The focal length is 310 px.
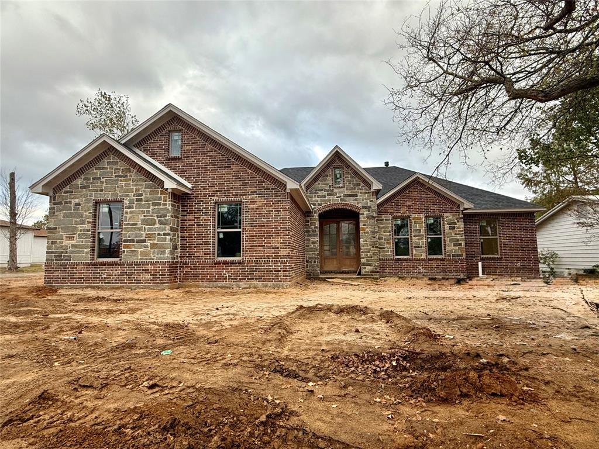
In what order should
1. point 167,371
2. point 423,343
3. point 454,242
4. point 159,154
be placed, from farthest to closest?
1. point 454,242
2. point 159,154
3. point 423,343
4. point 167,371

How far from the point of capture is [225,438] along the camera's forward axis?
2080mm

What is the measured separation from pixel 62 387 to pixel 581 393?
4.77m

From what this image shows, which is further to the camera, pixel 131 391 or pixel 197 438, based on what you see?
pixel 131 391

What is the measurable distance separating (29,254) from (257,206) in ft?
92.6

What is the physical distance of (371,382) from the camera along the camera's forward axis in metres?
3.07

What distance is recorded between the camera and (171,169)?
1129 centimetres

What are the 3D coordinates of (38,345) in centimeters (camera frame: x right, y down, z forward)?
(-358, 167, 424)

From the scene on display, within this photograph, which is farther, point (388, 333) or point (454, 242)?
point (454, 242)

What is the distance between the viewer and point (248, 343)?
4.27m

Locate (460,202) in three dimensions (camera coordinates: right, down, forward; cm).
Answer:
(744, -102, 1431)

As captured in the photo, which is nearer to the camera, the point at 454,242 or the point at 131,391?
the point at 131,391

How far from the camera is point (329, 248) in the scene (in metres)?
15.9

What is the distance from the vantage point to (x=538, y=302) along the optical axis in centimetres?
757

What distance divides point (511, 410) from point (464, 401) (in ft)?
1.08

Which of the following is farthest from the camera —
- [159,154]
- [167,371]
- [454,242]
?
[454,242]

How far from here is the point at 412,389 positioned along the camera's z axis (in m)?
2.89

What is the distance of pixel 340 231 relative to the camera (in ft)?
52.1

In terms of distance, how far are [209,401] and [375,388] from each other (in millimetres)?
1528

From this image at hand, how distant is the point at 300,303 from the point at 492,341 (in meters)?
4.22

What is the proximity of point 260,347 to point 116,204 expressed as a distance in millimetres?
8656

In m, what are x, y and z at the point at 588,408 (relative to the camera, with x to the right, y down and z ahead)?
(2.35, 1.50, 2.52)

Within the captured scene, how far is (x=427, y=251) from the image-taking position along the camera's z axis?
1457 centimetres
